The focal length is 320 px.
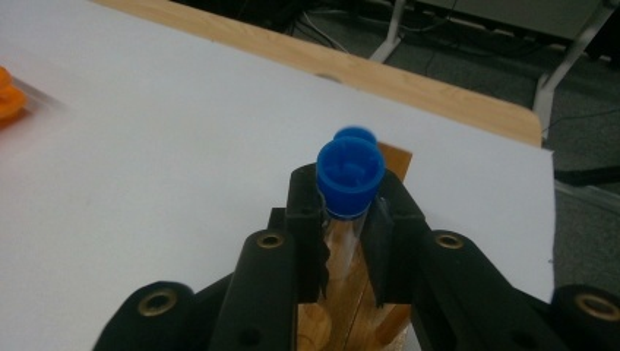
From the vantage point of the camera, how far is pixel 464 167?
28.3 cm

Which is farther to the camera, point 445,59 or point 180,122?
point 445,59

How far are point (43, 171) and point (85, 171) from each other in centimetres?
3.4

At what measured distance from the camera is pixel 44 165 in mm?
264

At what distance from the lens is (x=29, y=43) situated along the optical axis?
383 millimetres

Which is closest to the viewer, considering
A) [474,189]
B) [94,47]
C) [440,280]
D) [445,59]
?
[440,280]

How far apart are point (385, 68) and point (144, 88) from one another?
0.29 m

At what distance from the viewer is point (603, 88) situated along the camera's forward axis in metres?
1.49

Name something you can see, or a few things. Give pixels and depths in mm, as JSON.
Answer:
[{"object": "blue-capped test tube", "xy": [350, 176], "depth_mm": 88}]

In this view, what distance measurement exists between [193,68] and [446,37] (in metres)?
1.75

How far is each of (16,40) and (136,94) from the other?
0.656 ft

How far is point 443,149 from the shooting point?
0.30 meters

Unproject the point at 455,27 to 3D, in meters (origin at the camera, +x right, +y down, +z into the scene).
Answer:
(0.841, -0.853, 1.819)

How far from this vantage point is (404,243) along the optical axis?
75 millimetres

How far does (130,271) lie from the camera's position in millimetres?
210

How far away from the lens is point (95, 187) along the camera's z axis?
9.94 inches

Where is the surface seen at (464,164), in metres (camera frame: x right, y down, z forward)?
(0.139, -0.010, 0.286)

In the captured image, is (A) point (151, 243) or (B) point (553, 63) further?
(B) point (553, 63)
